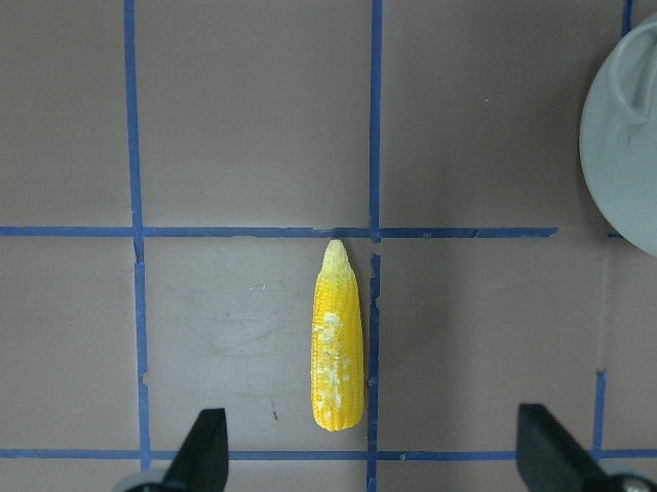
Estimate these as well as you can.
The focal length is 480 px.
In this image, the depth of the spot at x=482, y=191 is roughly 48 cm.
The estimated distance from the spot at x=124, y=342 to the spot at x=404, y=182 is 33 cm.
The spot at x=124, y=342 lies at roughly 49 cm from the camera.
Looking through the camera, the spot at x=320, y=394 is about 45 cm away.
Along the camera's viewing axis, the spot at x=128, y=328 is 49 cm out.
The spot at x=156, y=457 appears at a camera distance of 50 cm.
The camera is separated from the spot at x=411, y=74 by 46 cm.
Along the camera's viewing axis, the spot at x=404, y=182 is 48 cm out.
